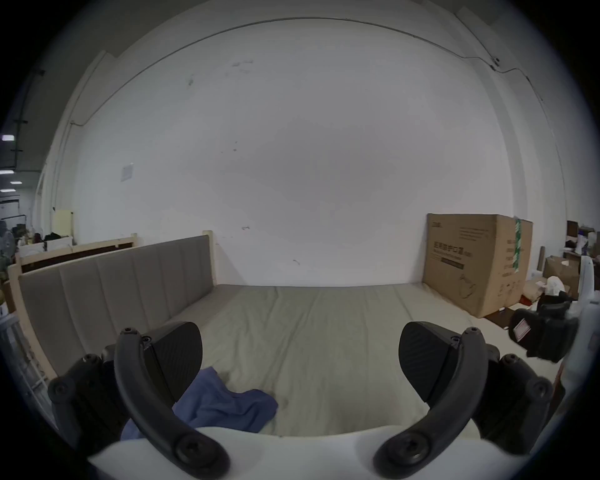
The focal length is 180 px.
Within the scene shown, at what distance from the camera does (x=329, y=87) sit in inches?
37.60

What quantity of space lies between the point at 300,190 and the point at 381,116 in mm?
802

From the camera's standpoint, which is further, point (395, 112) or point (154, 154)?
point (154, 154)

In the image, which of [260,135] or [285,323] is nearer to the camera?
[285,323]

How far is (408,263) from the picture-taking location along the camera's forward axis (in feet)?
3.558

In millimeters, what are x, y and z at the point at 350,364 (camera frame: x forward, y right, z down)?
(440, 153, 373)

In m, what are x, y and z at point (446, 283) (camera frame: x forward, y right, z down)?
(0.809, 0.877, 0.254)

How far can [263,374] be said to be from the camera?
15.94 inches

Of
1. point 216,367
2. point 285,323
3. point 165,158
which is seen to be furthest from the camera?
point 165,158

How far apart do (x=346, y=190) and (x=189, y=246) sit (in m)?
0.981

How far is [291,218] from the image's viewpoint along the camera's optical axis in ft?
3.600

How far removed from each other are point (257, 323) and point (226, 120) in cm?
132.4

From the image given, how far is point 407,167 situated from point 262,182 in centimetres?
98.1

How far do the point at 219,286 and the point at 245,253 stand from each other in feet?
0.967

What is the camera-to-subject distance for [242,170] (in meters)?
1.076

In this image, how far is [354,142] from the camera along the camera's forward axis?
3.310 ft

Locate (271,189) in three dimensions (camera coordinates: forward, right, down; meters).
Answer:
(1.082, -0.183, -0.326)

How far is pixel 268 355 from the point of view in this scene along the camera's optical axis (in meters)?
0.488

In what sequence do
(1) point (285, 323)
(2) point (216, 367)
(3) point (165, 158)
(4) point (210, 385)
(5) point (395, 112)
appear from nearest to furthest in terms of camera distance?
1. (4) point (210, 385)
2. (2) point (216, 367)
3. (1) point (285, 323)
4. (5) point (395, 112)
5. (3) point (165, 158)

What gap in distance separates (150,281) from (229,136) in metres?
1.041

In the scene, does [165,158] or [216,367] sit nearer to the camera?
[216,367]

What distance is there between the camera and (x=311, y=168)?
1.052m

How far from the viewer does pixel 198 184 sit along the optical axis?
3.613 feet
